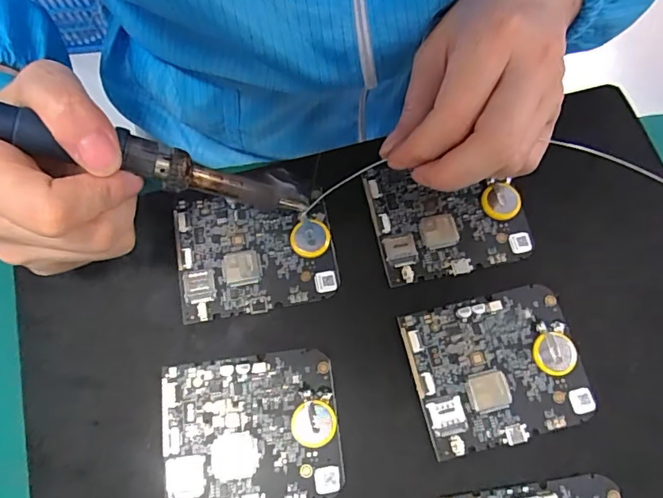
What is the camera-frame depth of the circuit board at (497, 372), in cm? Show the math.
Edge pixels: (417, 392), (576, 347)
Real size across the line of sight ~ 7.7 cm
Size in pixels = sqrt((576 - 417)**2 + (392 - 347)**2) = 165 px
Focal length ~ 490 px
Depth = focal length * real size / size in pixels = 490 * 7.7 / 165 = 22.9 cm
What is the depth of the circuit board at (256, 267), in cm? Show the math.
Edge pixels: (176, 259), (336, 259)
Real size across the line of sight ~ 8.1 cm
Size in pixels = 336 - 176 = 160 px
Depth = focal length * real size / size in pixels = 490 * 8.1 / 160 = 24.8 cm
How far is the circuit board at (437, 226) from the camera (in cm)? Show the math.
Edge pixels: (373, 226), (529, 226)
Real size across the line of sight ~ 8.1 cm
Size in pixels = 529 - 373 = 156 px
Depth = focal length * real size / size in pixels = 490 * 8.1 / 156 = 25.4 cm
